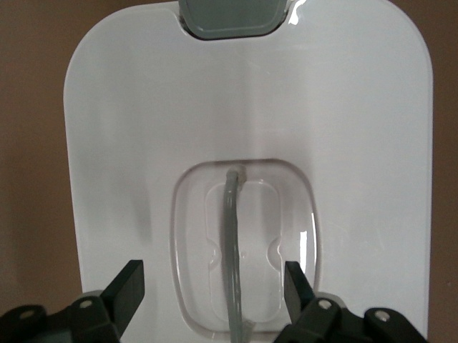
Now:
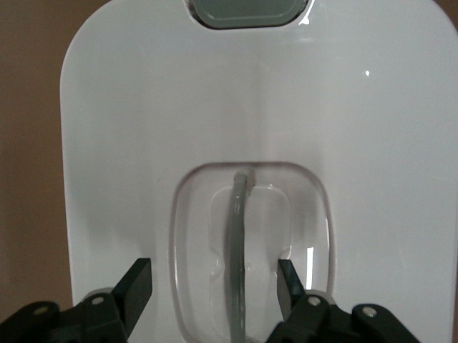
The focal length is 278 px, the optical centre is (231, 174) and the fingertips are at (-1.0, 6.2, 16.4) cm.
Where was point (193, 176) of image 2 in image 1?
[190, 174]
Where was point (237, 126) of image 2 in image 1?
[228, 127]
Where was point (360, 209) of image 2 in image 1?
[342, 200]
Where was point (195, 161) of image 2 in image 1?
[191, 161]
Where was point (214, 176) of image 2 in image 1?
[209, 174]
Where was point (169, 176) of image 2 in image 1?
[167, 176]
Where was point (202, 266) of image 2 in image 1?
[201, 256]
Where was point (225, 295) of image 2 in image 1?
[223, 282]
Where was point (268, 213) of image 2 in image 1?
[259, 205]
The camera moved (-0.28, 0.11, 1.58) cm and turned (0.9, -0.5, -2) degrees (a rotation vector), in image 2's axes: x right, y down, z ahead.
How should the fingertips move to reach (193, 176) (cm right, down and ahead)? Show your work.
Match in image 1: (190, 174)
Lens distortion: small
Corrected for the turn = (190, 174) rotated by (-0.9, 0.5, 2) degrees = (192, 177)
Parallax in x = 192 - 193 = -1 px, too small to triangulate
Depth by eye ≈ 16.4 cm
Right of the camera = (x - centre x) · depth / focal length = (193 - 231) · 16.4 / 278 = -2.2 cm
Down from the camera = (y - centre y) · depth / focal length = (176 - 174) · 16.4 / 278 = 0.1 cm
From the fingertips = (right, down, depth) - fingertips = (-2.2, 0.1, 16.4) - (-1.0, 6.2, 16.4) = (-1.2, -6.1, 0.0) cm
Between the fingers? no
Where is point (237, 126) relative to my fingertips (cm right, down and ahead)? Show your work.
Match in image 1: (228, 127)
Lens distortion: small
Corrected for the turn = (228, 127) rotated by (-0.9, 0.5, 2) degrees = (232, 131)
Parallax in x = 232 - 237 = -5 px, too small to triangulate
Depth by eye ≈ 15.7 cm
Right of the camera = (x - centre x) · depth / focal length = (237 - 231) · 15.7 / 278 = 0.3 cm
Down from the camera = (y - centre y) · depth / focal length = (126 - 174) · 15.7 / 278 = -2.7 cm
From the fingertips = (right, down, depth) - fingertips = (0.3, -2.7, 15.7) - (-1.0, 6.2, 16.4) = (1.3, -8.9, -0.7) cm
Between the fingers? no
